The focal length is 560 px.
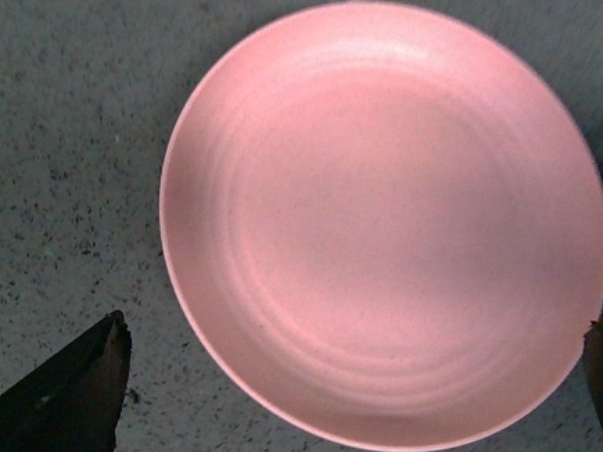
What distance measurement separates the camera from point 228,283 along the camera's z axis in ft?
0.862

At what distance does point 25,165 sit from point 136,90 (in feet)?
0.219

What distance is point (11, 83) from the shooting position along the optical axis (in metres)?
0.280

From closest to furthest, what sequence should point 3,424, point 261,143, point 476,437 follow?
1. point 3,424
2. point 476,437
3. point 261,143

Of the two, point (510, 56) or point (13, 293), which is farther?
point (510, 56)

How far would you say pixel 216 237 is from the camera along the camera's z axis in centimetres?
26.9

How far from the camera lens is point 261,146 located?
0.290 metres

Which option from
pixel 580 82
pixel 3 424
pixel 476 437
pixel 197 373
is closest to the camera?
pixel 3 424

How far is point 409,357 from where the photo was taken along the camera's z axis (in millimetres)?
264

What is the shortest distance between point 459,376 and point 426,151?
0.394ft

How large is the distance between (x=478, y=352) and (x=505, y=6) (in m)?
0.220

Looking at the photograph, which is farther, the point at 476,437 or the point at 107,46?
the point at 107,46

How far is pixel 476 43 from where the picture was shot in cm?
30.3

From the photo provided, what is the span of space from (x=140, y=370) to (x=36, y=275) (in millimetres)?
65

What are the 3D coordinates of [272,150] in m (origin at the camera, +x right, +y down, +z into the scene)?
(-0.015, -0.040, 0.290)

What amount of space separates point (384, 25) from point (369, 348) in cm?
17.3

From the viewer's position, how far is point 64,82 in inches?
11.19

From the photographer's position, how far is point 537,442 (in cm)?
26.6

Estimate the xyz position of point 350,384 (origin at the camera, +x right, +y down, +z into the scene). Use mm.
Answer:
(22, 73, 256)

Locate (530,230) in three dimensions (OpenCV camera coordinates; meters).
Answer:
(0.123, 0.003, 0.295)

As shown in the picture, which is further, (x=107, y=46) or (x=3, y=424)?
(x=107, y=46)

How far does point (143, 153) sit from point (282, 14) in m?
0.116

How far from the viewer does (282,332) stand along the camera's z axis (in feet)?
0.858
